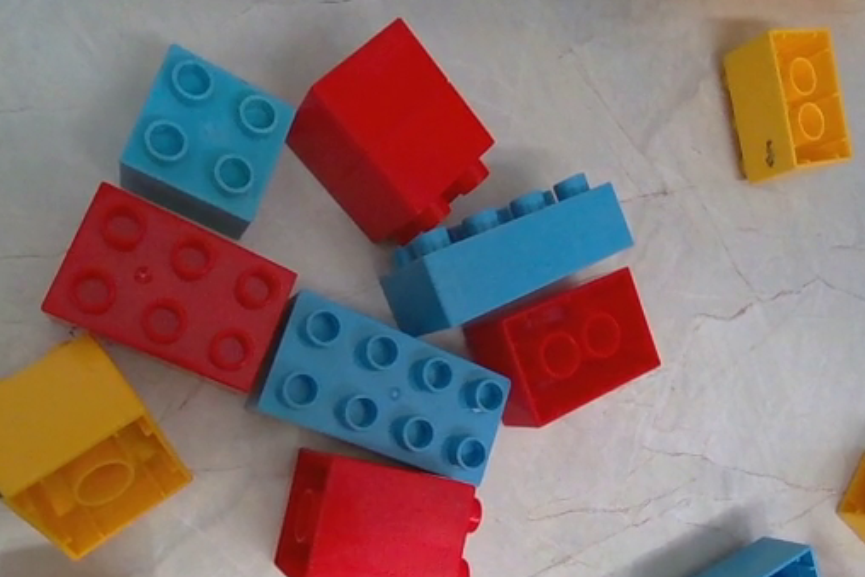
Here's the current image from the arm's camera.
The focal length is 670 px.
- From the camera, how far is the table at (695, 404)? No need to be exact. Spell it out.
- Nine inches
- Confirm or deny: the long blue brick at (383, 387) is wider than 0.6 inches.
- Yes
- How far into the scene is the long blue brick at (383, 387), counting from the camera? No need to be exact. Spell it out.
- Seven inches
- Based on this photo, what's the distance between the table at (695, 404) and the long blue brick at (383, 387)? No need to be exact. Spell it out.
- Five inches
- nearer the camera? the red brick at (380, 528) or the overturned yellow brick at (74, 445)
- The overturned yellow brick
